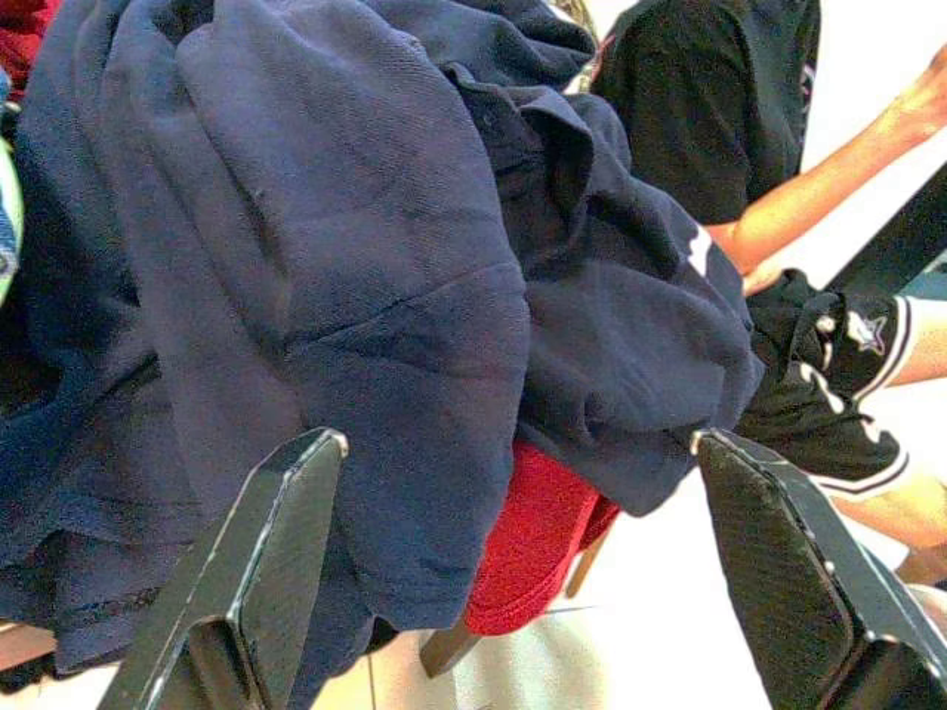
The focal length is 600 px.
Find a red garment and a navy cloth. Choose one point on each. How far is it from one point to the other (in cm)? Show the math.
Red garment: at (567, 509), depth ≈ 29.7 cm
Navy cloth: at (298, 203), depth ≈ 20.7 cm
Gap across the image ≈ 16.7 cm
Depth gap = 29.7 − 20.7 = 9.0 cm
Straight-line distance = √(gap across the image² + depth gap²) = √(16.7² + 9.0²) = 19.0 cm
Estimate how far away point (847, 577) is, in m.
0.071
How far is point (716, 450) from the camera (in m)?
0.106
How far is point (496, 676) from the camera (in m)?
0.894
